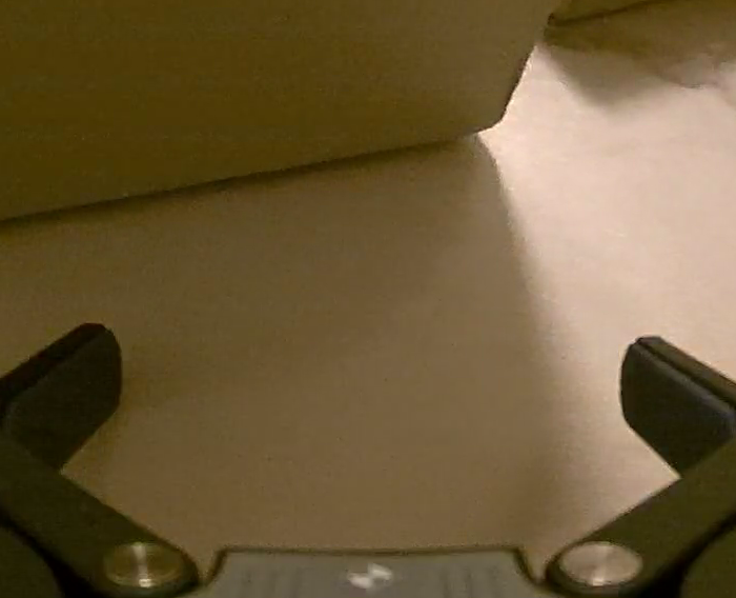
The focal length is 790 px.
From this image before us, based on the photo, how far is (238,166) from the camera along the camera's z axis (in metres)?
0.184

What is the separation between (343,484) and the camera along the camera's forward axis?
15.8 centimetres

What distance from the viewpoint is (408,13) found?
16.2 cm

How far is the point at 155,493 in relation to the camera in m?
0.148

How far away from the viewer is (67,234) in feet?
0.566

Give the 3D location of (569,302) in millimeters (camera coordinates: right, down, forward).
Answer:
(51, 2, 197)

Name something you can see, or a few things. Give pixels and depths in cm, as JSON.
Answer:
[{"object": "marble table", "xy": [630, 176], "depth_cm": 23.0}]

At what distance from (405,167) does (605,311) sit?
6.6cm

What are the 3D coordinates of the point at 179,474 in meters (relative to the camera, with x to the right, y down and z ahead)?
(-0.037, 0.036, 0.151)

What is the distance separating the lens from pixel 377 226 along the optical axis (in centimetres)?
19.7

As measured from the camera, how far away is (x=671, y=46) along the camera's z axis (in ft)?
0.908

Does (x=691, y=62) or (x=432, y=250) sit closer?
(x=432, y=250)

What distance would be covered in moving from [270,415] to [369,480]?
2.5cm

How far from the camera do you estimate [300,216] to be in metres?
0.193

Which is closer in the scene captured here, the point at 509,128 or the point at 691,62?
the point at 509,128

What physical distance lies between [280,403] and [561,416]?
6.4 centimetres

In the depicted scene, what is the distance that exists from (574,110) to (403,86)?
3.33 inches

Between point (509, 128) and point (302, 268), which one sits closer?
point (302, 268)
